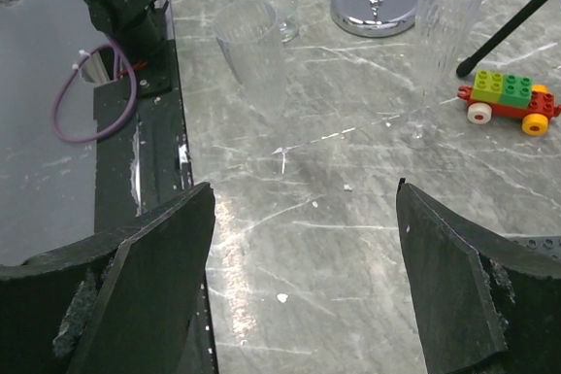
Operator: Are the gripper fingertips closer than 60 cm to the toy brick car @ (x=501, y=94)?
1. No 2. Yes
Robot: 2. Yes
